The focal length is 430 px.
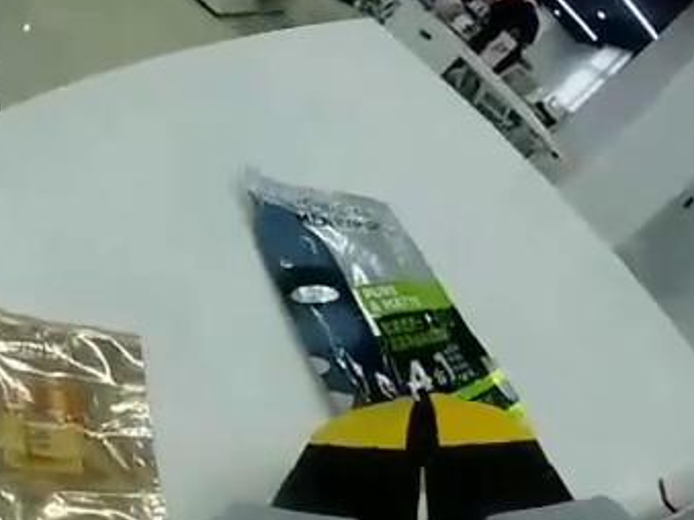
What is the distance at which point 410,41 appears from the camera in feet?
6.092

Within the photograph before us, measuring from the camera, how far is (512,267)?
0.356 m

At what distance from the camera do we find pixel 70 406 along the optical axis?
0.085 metres

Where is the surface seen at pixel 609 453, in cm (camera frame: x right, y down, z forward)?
(17.9, 14.8, 24.8)

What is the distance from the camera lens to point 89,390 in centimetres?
9.1

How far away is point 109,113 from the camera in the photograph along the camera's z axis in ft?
0.519

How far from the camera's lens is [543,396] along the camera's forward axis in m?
0.246

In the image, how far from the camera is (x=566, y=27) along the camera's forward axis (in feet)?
13.231

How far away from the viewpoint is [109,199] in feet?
0.446

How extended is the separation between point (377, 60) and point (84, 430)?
0.550 meters

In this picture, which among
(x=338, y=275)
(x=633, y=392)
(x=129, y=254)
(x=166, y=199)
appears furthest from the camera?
(x=633, y=392)

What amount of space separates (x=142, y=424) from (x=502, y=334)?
0.227 metres

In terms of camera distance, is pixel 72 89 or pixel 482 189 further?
pixel 482 189

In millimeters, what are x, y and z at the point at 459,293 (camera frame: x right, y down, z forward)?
(69, 22, 264)

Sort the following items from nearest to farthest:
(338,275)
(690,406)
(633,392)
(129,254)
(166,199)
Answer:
(129,254), (166,199), (338,275), (633,392), (690,406)

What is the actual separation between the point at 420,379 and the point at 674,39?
10.195 ft

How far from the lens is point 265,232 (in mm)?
178

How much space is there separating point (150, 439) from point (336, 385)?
0.241 ft

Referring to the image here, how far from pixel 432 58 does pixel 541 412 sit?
196.9 centimetres

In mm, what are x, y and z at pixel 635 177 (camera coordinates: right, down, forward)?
(1748, -465, 2181)

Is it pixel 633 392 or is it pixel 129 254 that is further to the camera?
pixel 633 392

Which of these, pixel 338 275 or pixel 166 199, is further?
pixel 338 275

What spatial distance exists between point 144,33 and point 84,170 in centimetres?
181.3
